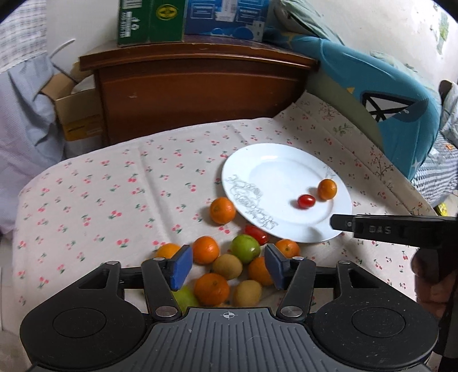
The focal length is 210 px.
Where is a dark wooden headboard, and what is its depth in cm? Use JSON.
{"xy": [197, 85], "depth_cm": 36.8}
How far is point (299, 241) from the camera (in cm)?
23.6
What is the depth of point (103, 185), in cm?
26.9
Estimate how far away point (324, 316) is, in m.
0.055
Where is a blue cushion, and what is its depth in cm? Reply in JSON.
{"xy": [386, 108], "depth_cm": 27.3}
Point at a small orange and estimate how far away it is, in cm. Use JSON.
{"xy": [327, 188], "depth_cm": 28.9}
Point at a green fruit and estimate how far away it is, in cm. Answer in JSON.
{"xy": [245, 248], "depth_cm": 21.3}
